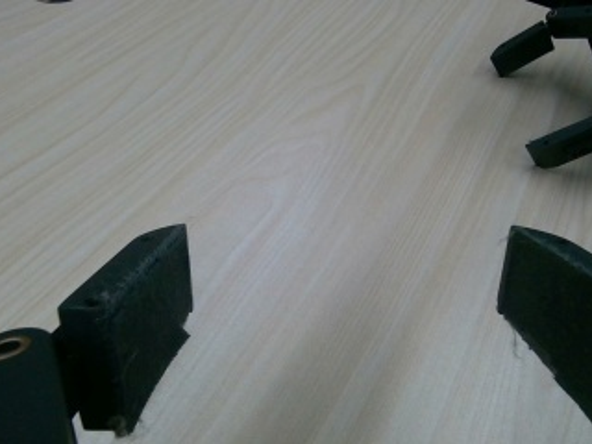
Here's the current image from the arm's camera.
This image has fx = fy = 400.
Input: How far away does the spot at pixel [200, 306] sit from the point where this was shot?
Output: Depth: 7.6 inches.
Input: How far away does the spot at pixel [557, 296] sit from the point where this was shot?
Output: Depth: 3.0 inches.
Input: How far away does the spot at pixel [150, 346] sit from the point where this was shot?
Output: Depth: 3.0 inches.
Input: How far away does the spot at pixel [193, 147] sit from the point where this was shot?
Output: Depth: 10.0 inches.
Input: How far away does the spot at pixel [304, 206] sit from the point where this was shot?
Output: Depth: 9.1 inches.
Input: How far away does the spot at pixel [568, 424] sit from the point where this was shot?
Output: Depth: 6.7 inches.
